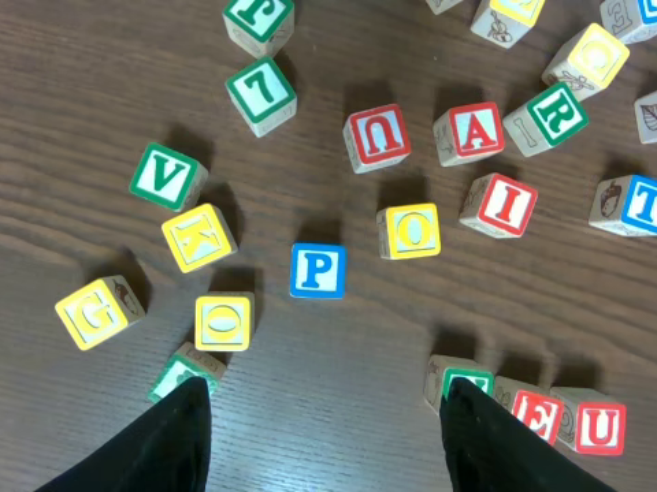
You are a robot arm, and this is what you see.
So how far away from us is the spot at (333, 185) in this picture in centimeters?

28 cm.

So how far away from us is the spot at (303, 148) in this picture in centimeters?

28 cm.

So how far away from us is the spot at (362, 219) in this picture in centimeters?

28 cm.

